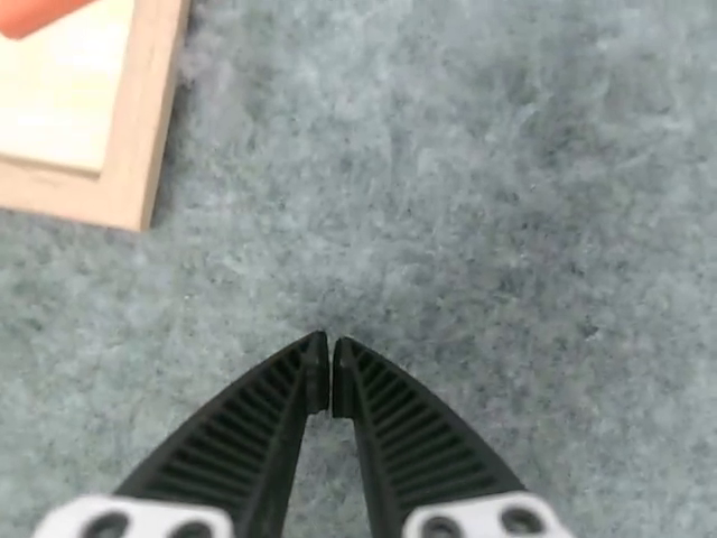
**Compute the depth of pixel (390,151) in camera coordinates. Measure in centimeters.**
14.1

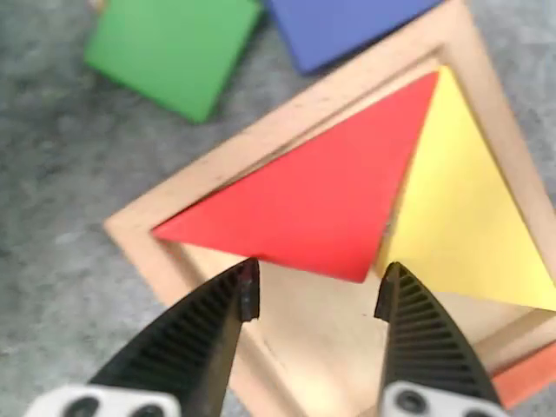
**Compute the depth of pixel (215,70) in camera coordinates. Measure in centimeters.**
11.4

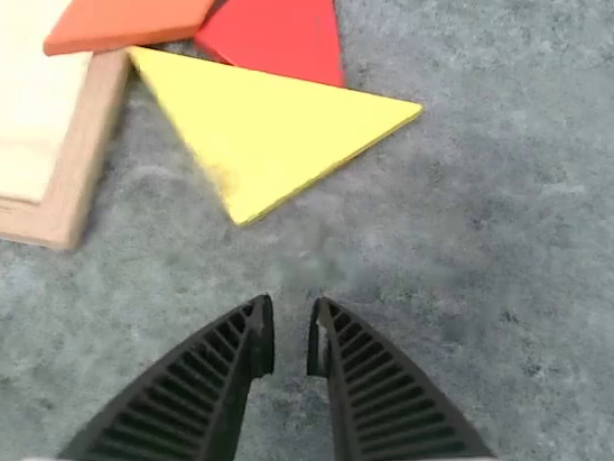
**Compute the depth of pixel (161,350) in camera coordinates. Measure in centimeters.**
15.1

